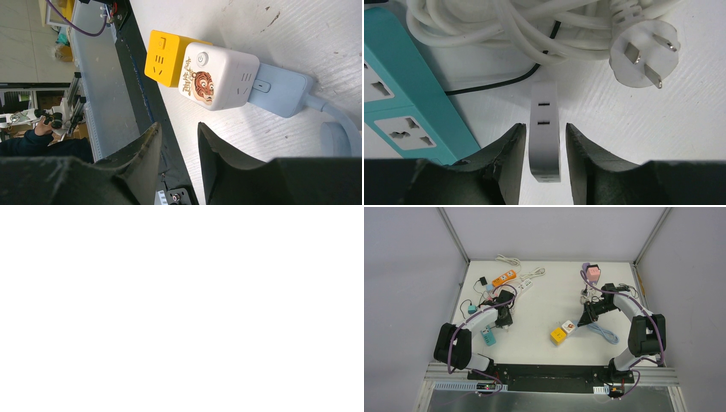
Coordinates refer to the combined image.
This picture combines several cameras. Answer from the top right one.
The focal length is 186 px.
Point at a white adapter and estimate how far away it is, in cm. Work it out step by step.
Pixel: (544, 107)
Edge pixels: (541, 81), (545, 182)
Size in pixels = √((545 - 541)² + (182 - 81)²) = 101 px
True size ≈ 7.0 cm
Depth = focal length × true size / size in pixels = 186 × 7.0 / 101 = 12.9 cm
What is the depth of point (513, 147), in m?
0.096
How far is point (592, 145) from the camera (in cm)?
9.7
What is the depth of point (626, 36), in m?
0.093
